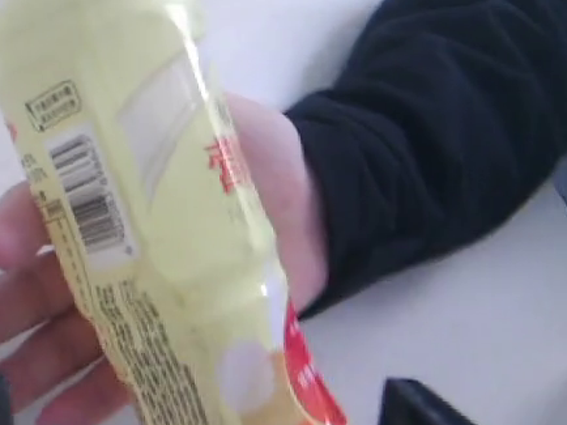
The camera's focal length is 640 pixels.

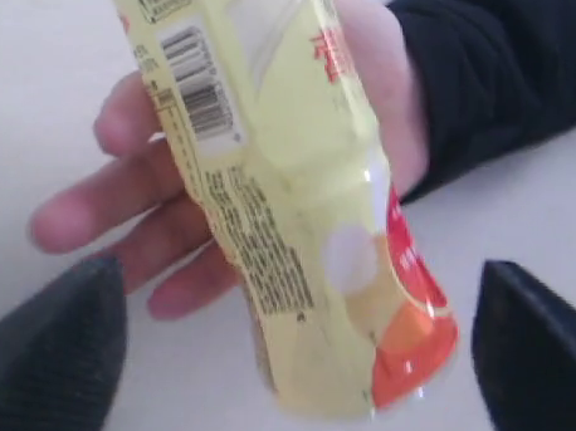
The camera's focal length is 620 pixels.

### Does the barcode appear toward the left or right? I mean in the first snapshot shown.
left

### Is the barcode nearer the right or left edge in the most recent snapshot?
left

